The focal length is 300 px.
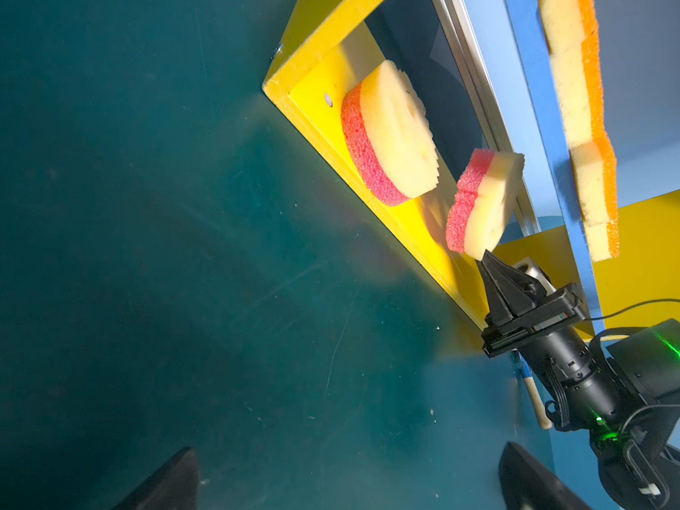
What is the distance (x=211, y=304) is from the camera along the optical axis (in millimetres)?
133

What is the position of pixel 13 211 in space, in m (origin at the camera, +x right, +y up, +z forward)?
(-0.100, 0.012, 0.096)

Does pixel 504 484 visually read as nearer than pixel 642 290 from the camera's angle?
Yes

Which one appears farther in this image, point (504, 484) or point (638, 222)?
point (638, 222)

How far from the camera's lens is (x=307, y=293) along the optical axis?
0.586 ft

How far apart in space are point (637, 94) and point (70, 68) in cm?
63.8

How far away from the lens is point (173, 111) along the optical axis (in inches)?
5.77

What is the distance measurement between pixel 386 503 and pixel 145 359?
0.559 feet

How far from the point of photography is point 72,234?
105 mm

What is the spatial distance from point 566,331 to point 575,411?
0.072 m

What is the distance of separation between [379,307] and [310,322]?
7.7cm

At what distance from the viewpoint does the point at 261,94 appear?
19.7 centimetres

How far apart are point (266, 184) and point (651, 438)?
0.360 meters

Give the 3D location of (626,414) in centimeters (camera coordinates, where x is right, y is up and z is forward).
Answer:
(25.4, -13.1, 24.3)

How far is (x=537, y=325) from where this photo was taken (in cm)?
26.4

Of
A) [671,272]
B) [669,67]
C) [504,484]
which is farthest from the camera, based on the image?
[669,67]

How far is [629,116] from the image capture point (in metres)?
0.465

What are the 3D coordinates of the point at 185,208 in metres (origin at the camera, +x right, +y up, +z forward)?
(-0.068, 0.018, 0.137)

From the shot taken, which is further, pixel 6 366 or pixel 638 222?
pixel 638 222

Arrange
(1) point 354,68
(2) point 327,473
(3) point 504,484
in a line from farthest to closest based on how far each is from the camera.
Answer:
(1) point 354,68
(2) point 327,473
(3) point 504,484

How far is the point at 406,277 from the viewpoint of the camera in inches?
11.12

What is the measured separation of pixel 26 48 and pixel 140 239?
6.7 cm

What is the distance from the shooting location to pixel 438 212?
0.363 m
